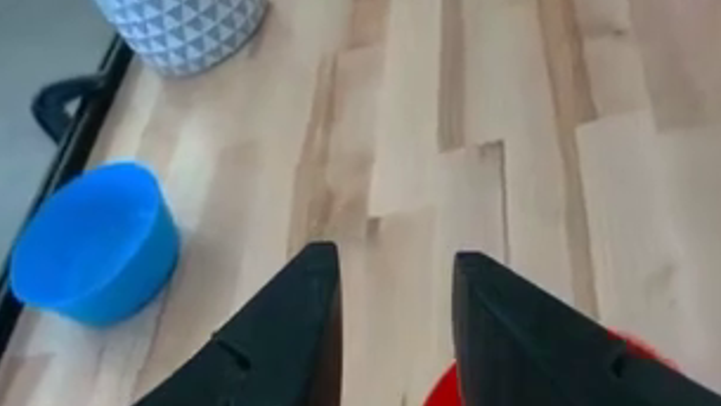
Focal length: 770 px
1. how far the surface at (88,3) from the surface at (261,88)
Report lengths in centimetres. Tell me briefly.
approx 269.1 cm
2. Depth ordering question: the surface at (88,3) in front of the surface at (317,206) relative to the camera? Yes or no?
No.
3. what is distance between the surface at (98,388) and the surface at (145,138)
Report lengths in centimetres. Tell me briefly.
They're about 23.1 cm apart.
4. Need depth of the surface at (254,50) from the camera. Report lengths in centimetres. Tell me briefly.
That's 65.7 cm.
